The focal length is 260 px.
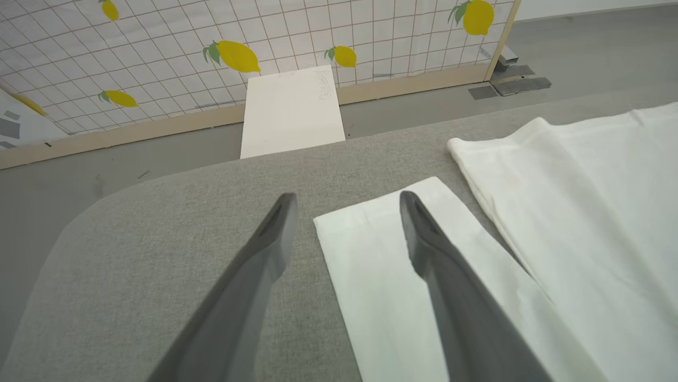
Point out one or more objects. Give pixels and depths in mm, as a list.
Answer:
- white box [291,112]: 587 mm

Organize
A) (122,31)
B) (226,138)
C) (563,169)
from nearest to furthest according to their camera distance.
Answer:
(563,169) < (122,31) < (226,138)

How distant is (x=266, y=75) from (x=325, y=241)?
0.60m

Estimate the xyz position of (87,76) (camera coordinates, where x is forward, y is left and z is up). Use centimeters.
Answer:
(58.9, 59.9, 25.0)

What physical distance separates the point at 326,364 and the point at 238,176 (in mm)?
166

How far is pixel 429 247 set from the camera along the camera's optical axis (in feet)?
0.26

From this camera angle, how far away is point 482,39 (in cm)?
66.5

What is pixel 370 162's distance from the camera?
0.22 m

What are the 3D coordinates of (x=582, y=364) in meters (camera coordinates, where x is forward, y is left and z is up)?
(0.126, -0.128, -0.096)

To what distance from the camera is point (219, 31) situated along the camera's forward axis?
22.03 inches

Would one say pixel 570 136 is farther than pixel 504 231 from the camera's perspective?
Yes

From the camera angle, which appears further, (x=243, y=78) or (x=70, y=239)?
(x=243, y=78)

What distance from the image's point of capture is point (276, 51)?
2.029ft

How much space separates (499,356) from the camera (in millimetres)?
50

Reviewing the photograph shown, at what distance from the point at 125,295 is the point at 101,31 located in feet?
2.04

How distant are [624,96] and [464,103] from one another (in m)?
0.53

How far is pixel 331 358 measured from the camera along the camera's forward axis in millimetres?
143

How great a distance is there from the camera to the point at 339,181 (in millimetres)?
215
